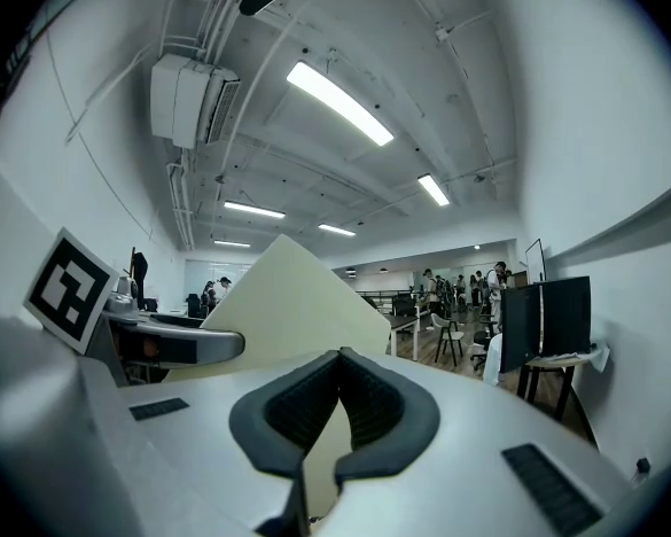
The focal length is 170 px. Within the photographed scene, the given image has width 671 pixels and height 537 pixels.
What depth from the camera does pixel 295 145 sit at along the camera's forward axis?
2286 millimetres

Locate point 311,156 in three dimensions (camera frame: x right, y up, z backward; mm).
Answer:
(-410, 1849, -2552)

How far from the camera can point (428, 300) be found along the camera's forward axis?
14.555 ft

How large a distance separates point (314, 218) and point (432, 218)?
3.55m

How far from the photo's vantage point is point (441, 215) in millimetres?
3953

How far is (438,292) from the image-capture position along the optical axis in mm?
4340

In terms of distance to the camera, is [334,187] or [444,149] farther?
[334,187]

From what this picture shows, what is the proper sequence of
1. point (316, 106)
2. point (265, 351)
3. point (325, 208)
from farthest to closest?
point (325, 208)
point (316, 106)
point (265, 351)

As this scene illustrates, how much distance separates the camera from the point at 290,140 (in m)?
2.19

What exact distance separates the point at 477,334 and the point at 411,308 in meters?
1.73

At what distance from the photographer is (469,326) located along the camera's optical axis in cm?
382.0

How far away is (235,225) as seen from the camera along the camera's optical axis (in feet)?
16.98

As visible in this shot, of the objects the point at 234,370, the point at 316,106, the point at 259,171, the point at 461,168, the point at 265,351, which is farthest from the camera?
the point at 259,171

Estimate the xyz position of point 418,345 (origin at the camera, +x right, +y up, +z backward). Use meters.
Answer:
(1.699, -1.621, -3.226)

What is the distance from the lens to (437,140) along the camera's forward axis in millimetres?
1945

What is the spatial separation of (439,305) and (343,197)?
12.756 ft

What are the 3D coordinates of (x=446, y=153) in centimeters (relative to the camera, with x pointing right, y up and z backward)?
(177.6, 184.3, -215.3)

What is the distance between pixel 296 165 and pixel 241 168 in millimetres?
1117

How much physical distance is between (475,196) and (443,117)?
2.49 metres

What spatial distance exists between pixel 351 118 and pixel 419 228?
12.405ft

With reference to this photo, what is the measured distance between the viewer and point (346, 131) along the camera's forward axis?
2.08m

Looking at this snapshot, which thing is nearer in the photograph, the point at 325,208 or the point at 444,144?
the point at 444,144

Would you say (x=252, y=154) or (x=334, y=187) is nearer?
(x=252, y=154)
